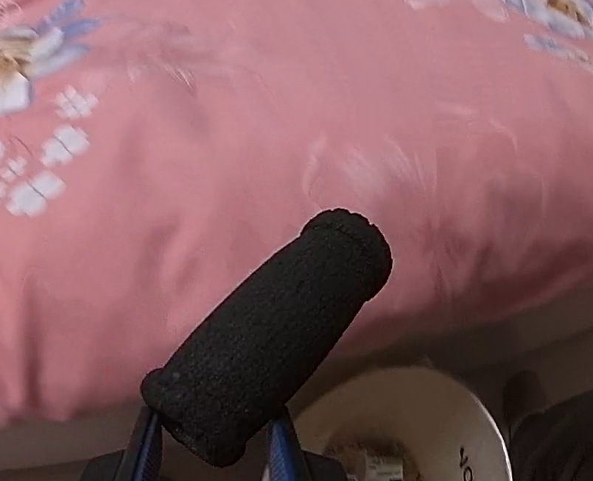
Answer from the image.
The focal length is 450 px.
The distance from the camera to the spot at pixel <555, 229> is 228 mm.
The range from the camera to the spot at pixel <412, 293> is 209 mm.
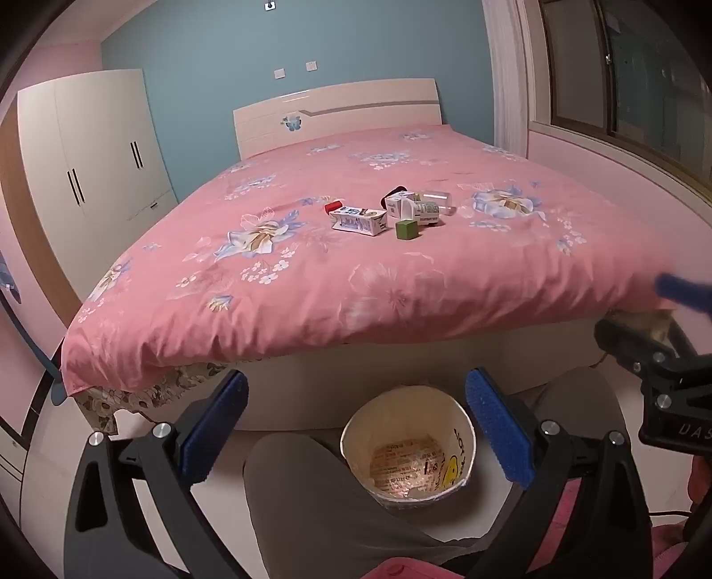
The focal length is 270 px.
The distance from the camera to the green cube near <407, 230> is 453 mm.
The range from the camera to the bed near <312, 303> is 371 mm.
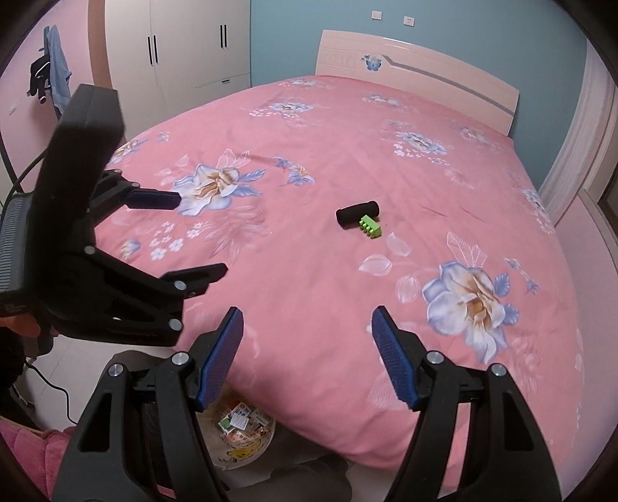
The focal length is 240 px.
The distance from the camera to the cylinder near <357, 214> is 438 mm.
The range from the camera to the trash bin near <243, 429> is 546 mm.
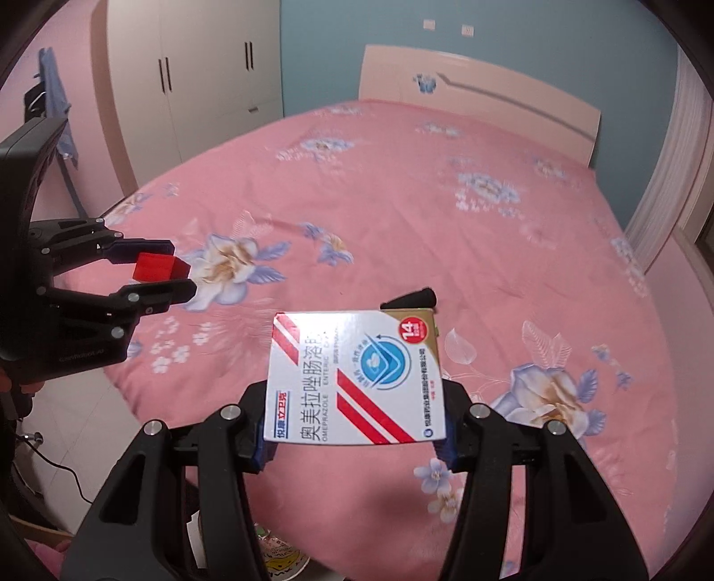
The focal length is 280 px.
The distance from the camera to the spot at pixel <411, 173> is 759 mm.
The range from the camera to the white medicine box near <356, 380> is 79 mm.
